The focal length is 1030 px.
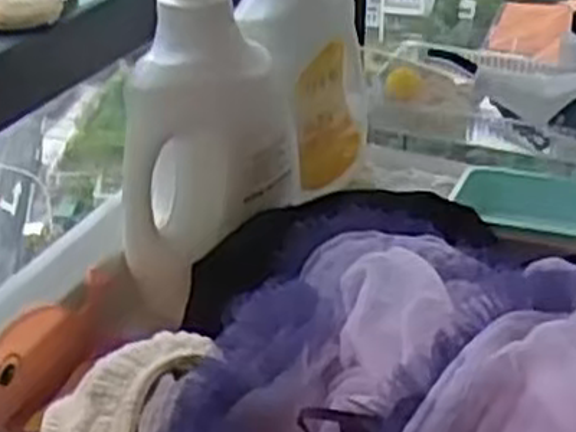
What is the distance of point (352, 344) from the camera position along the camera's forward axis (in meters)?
0.60

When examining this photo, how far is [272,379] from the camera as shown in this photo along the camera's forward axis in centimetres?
57.7

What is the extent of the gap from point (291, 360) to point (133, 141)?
31.0cm

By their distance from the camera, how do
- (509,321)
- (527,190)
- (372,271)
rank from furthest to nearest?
(527,190)
(372,271)
(509,321)

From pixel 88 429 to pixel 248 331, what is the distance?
0.359 ft

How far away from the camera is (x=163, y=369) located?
0.64 m

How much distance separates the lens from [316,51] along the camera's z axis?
101.0 cm

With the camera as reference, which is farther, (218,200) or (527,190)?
(527,190)

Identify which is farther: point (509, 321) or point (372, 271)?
point (372, 271)

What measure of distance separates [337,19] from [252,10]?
0.305 ft

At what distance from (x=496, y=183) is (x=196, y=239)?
0.32 meters

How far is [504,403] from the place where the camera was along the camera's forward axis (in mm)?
529

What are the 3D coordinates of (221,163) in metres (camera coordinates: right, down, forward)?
(-0.052, -0.041, 0.810)

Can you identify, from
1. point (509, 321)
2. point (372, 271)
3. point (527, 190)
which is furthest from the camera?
point (527, 190)

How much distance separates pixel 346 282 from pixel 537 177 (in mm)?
423

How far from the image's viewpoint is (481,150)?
1.06 m

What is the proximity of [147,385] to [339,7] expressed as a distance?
1.597 feet

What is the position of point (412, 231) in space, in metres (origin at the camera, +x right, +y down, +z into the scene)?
(0.092, 0.011, 0.757)

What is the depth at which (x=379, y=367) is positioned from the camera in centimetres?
57.8

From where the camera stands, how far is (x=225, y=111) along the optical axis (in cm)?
81.7

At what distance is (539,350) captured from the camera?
54.4cm

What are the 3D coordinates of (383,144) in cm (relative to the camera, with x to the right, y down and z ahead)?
(10.2, -7.6, 108.5)
